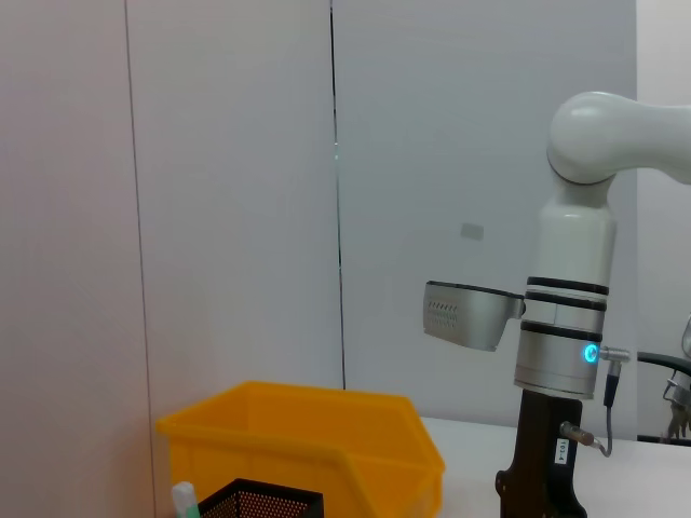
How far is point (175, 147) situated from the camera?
666 mm

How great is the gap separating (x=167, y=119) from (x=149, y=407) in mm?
283

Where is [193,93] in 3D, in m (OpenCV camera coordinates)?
(-0.151, -0.177, 0.694)

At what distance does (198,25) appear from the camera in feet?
2.31

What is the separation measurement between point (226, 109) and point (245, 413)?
0.34 metres

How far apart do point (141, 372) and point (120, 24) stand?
0.32 meters

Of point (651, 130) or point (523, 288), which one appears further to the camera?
point (523, 288)

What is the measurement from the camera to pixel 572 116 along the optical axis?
0.48m

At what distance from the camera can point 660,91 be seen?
7.835 ft

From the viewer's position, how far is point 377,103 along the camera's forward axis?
3.109 feet

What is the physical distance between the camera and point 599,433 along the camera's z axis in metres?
0.87

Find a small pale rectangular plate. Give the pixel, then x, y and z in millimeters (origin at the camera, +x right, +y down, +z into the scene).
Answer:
(473,231), at (187, -41, 907)

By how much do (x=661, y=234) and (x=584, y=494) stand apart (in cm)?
202.3

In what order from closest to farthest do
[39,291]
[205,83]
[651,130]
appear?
[651,130]
[39,291]
[205,83]

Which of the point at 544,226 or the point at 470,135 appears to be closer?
the point at 544,226

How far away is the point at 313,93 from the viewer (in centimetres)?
92.7

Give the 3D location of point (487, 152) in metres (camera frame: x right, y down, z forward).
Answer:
(0.202, -0.148, 0.893)

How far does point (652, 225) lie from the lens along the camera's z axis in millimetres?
2437
